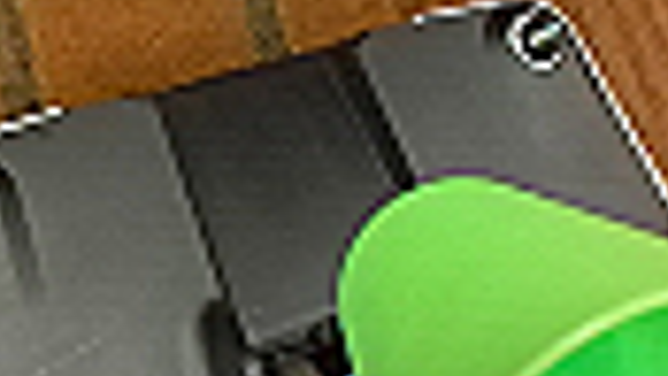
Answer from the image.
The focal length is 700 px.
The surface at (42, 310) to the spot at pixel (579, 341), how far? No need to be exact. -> 46 centimeters.
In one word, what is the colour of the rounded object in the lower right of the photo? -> Green
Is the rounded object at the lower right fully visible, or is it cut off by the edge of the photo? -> Cut off by the edge
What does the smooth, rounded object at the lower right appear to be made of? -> It appears to be made of plastic.
